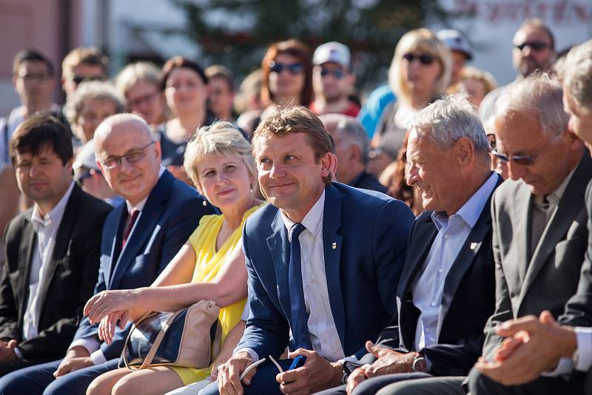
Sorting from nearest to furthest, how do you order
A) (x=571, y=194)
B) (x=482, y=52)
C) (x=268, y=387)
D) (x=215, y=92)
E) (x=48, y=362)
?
(x=571, y=194)
(x=268, y=387)
(x=48, y=362)
(x=215, y=92)
(x=482, y=52)

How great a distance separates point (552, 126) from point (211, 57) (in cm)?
2714

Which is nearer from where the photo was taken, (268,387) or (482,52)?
(268,387)

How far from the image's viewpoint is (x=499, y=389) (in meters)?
6.28

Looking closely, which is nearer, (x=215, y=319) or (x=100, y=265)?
(x=215, y=319)

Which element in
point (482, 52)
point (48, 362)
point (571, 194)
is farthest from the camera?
point (482, 52)

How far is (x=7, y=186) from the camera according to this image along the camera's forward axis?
15.2 metres

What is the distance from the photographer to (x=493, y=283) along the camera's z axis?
7520 millimetres

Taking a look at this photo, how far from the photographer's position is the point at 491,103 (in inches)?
509

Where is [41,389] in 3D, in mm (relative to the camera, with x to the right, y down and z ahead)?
(-1454, 1096, 10273)

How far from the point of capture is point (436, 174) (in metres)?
7.83

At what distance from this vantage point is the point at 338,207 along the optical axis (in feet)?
28.0

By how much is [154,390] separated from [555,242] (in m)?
2.97

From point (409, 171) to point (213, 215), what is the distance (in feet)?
8.32

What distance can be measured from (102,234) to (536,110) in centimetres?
489

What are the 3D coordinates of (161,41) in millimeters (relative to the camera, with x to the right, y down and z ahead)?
(-2769, -3227, 37125)

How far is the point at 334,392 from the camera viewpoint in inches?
301

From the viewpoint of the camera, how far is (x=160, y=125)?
16187 mm

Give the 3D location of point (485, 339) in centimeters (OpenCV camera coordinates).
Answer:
(75, 56, 708)

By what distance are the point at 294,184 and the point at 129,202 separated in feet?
9.17

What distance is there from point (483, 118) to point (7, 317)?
3.65 metres

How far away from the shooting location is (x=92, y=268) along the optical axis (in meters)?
11.2
